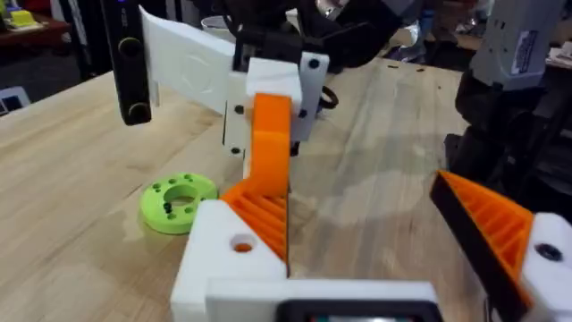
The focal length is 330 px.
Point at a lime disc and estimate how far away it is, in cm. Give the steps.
Location: (179, 201)
Edges: (151, 228), (196, 174)
Apparent size = √((196 - 151)² + (228 - 174)²) = 70 px
Physical size ≈ 8.6 cm
Depth = focal length · physical size / apparent size = 330 · 8.6 / 70 = 40.5 cm
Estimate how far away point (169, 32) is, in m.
0.262
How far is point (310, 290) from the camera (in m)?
0.102
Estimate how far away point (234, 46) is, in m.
0.253
